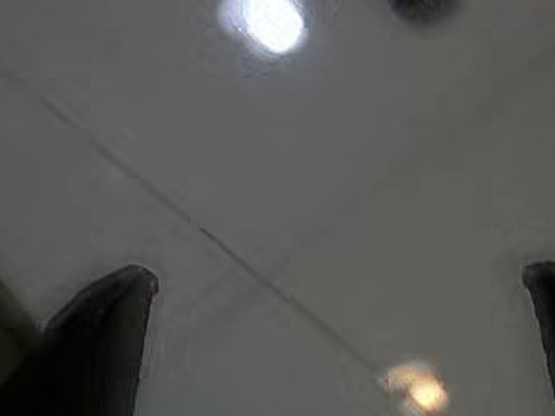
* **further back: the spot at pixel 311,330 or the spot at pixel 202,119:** the spot at pixel 311,330
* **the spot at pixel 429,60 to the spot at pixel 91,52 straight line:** 30.8 cm
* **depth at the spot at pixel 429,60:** 58.4 cm
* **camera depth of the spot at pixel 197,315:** 73.7 cm
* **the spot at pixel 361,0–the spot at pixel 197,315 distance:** 39.6 cm
